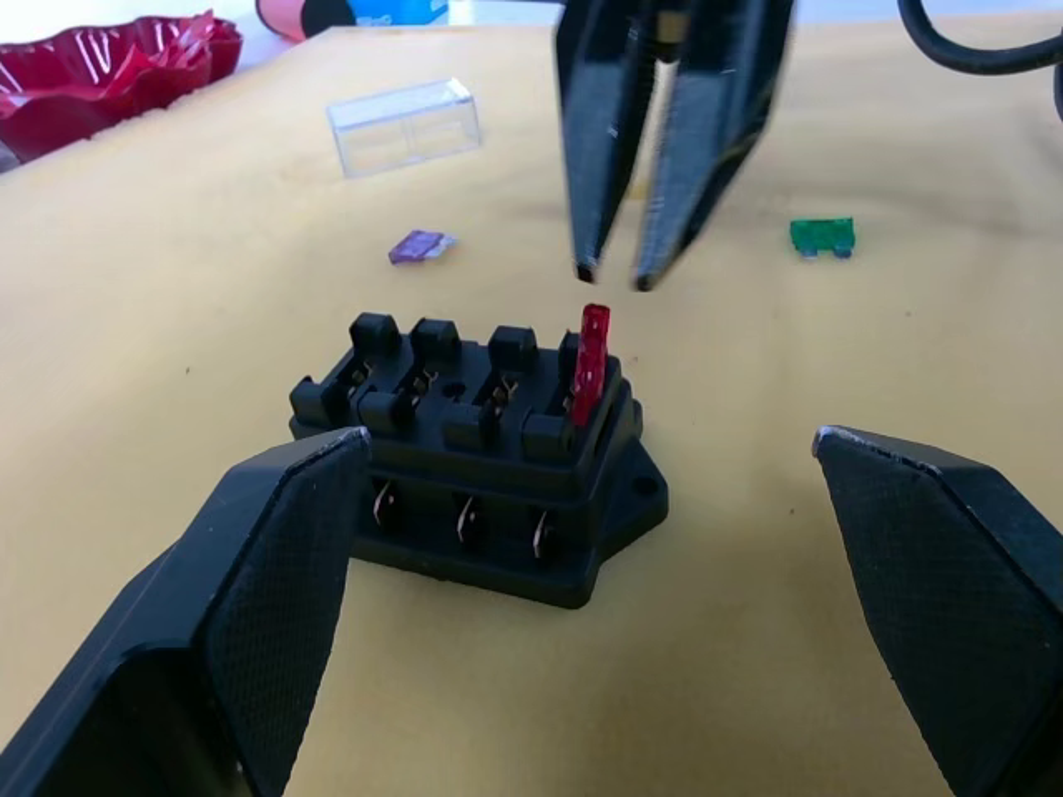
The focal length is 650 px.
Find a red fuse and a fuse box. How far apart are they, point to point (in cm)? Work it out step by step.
Red fuse: pixel (590, 357), depth ≈ 12.2 cm
Fuse box: pixel (472, 465), depth ≈ 12.4 cm
Offset across the image ≈ 3.0 cm
Depth offset = 12.4 - 12.2 = 0.2 cm
Straight-line distance = √(offset across the image² + depth offset²) = √(3.0² + 0.2²) = 3.0 cm
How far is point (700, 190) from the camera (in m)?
0.10
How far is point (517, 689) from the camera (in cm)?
11.2
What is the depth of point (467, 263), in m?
0.23
